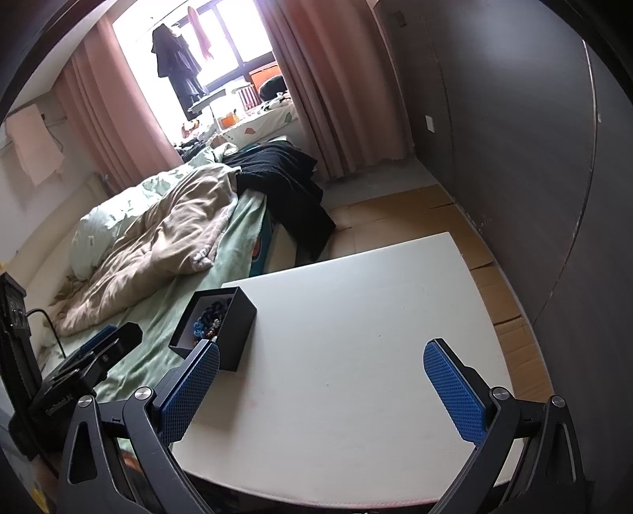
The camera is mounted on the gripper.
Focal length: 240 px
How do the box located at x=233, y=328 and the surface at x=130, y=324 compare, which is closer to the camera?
surface at x=130, y=324
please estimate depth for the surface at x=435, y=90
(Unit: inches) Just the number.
30.1
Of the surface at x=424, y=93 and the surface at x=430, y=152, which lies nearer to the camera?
surface at x=424, y=93
